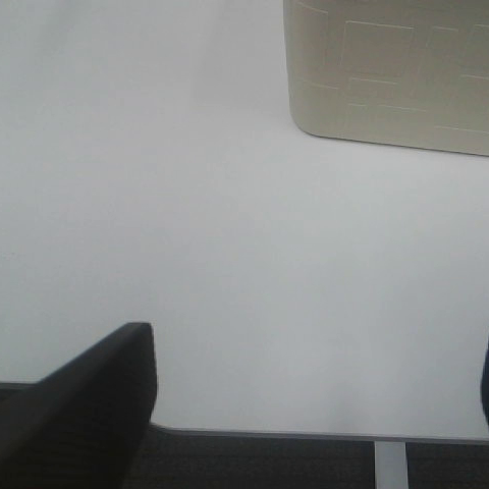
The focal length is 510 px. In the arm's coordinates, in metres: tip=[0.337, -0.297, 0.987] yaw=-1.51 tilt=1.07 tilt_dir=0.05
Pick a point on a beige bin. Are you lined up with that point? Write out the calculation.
Beige bin: pixel (442, 71)
Where the gripper would land, going straight down: below the image
Offset right in the image ≈ 0.099 m
Offset up in the image ≈ 0.279 m
Image right, in the arm's axes = (cos(yaw), sin(yaw)) = (cos(-1.51), sin(-1.51)) = (0.061, -0.998)
Image up, in the arm's axes = (-sin(yaw), cos(yaw)) = (0.998, 0.061)
Move = offset right × image right + offset up × image up = 0.099 × (0.061, -0.998) + 0.279 × (0.998, 0.061) = (0.284, -0.082) m
New position = tip + move = (0.337, -0.297) + (0.284, -0.082) = (0.621, -0.379) m
Distance to move = √(0.284² + (-0.082)²) = 0.296 m
Lined up (within 0.02 m)? 0.296 ≥ 0.02, so no
